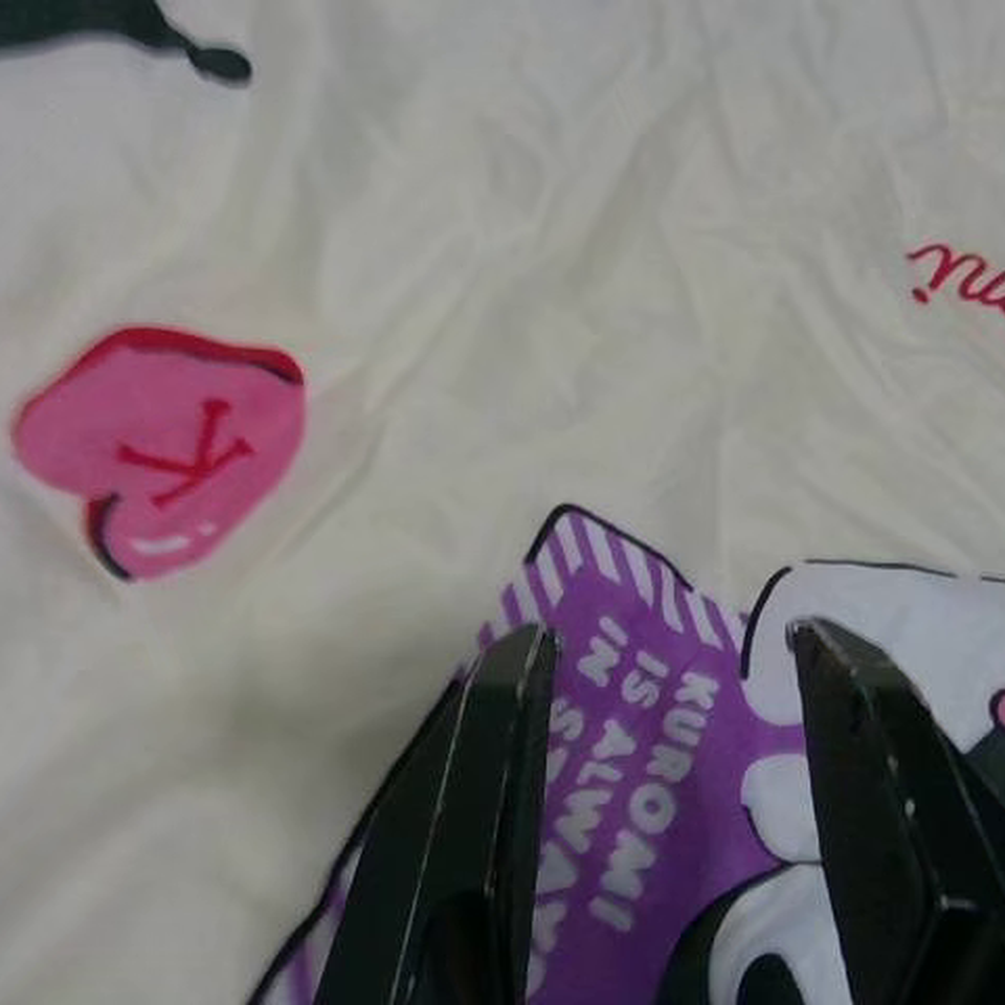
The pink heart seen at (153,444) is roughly 0.052 m across.
